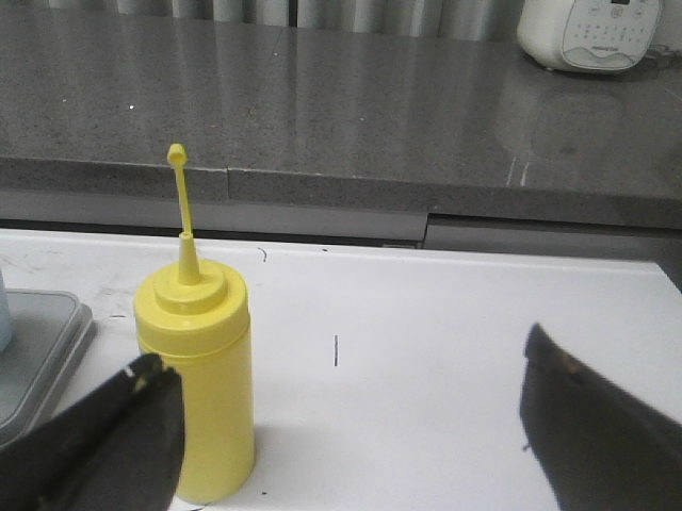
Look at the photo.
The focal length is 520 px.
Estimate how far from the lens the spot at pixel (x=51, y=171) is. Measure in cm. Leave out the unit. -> 55.1
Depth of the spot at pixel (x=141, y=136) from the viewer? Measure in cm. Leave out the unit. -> 60.0
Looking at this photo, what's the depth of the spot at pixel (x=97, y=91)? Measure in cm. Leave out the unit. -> 70.2
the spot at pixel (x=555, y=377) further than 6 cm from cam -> yep
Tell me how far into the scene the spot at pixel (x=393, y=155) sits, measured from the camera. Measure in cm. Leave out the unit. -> 60.5
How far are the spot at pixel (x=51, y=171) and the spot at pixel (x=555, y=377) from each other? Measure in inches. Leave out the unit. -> 22.6
